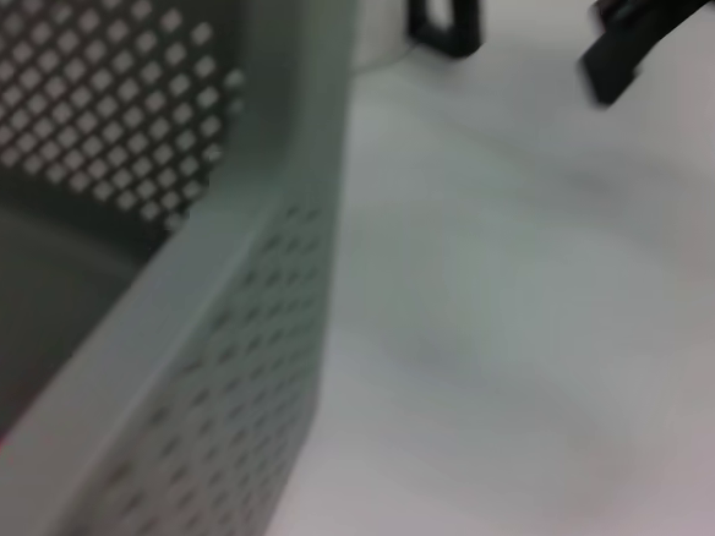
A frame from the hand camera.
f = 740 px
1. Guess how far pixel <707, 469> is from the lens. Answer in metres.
It's 0.256 metres away.
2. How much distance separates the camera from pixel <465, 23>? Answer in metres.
Close to 0.362 metres.
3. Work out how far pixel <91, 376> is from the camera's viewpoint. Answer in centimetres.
8.5 centimetres, roughly.
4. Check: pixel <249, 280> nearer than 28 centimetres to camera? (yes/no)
yes
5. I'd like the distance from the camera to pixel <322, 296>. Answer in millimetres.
Maybe 193 millimetres.
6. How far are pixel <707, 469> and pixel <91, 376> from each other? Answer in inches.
9.2 inches or so.
